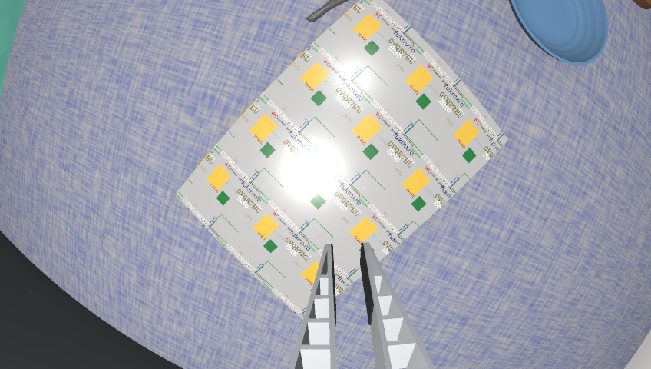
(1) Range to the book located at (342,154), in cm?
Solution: 22 cm
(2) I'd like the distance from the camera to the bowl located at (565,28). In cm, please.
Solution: 21 cm
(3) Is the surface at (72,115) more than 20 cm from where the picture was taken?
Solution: yes
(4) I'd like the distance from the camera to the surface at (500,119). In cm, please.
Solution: 23 cm
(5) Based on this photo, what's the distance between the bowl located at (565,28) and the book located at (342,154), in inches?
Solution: 10 in
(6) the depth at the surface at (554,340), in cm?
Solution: 27 cm
